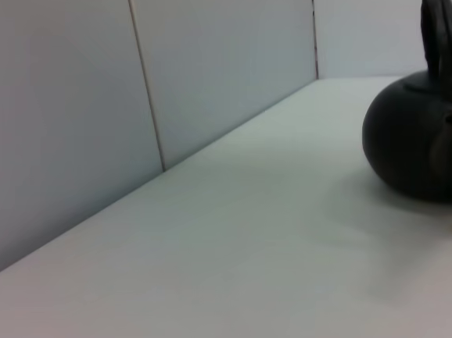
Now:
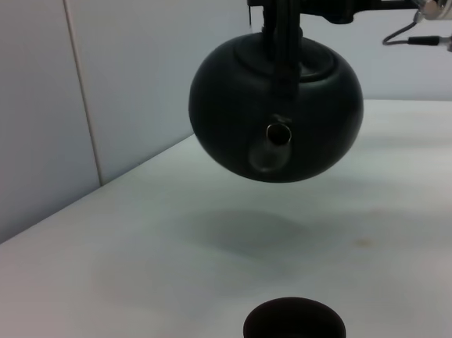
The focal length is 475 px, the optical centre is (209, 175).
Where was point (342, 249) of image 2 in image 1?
[434, 237]
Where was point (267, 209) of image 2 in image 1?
[343, 194]
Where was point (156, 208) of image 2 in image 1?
[222, 194]
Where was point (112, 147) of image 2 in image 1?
[174, 132]
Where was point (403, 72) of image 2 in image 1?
out of view
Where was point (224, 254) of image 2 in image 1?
[299, 243]
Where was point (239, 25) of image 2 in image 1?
[301, 0]
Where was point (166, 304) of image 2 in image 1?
[242, 295]
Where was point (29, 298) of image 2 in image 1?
[101, 286]
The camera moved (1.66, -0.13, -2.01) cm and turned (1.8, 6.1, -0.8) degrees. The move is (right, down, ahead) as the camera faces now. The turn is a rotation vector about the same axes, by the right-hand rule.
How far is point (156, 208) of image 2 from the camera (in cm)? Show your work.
Same point in image 1: (222, 194)
Lens distortion: small
Corrected for the turn = (222, 194) rotated by (-1.8, -6.1, 0.8) degrees = (171, 209)
Disparity in x = 171 - 156 = 15 px
Pixels from centre = 171 - 209 = -38 px
Depth = (focal length * move right - pixels from centre * move ahead) / disparity = (475 * 1.66 - (-38) * (-2.01)) / 15 = (788.5 - 76.38) / 15 = 712.12 / 15 = 47.5 cm
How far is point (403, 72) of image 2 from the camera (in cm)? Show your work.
Same point in image 1: out of view, so can't triangulate
Estimated depth: about 72.0 cm
